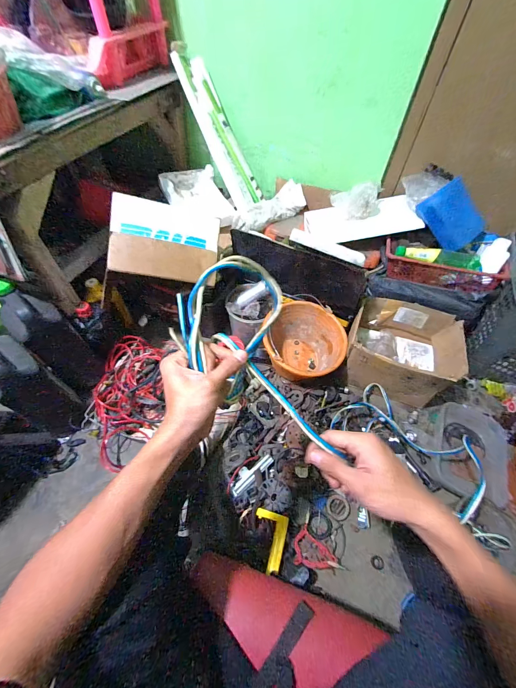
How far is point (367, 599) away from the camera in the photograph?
633 mm

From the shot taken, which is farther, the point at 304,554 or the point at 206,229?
the point at 206,229

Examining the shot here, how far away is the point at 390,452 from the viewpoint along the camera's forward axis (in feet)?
0.999

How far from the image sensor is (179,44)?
2.614 ft

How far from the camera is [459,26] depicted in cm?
68.6

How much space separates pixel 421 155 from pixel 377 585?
1.184m

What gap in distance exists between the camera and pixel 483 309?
852mm

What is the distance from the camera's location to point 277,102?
2.835ft

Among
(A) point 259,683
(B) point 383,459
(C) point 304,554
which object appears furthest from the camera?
(C) point 304,554

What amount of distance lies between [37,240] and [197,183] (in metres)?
0.589

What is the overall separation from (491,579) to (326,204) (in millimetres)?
1012

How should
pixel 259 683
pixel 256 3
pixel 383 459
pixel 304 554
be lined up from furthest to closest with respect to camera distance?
pixel 256 3, pixel 304 554, pixel 259 683, pixel 383 459

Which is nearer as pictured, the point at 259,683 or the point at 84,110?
the point at 259,683

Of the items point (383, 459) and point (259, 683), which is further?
point (259, 683)

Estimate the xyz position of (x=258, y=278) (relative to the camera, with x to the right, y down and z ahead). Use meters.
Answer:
(0.001, -0.212, 0.924)

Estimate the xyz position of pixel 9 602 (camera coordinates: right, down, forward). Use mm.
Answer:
(-228, 236, 263)

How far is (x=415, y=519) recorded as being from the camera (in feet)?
0.904

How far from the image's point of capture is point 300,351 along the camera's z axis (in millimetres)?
1003

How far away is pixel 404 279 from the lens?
88.9 centimetres

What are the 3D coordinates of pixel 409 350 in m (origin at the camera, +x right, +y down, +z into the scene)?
(0.489, 0.021, 0.926)

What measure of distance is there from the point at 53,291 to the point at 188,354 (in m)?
0.663

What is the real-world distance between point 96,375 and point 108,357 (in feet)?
0.216

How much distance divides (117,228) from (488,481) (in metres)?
1.146
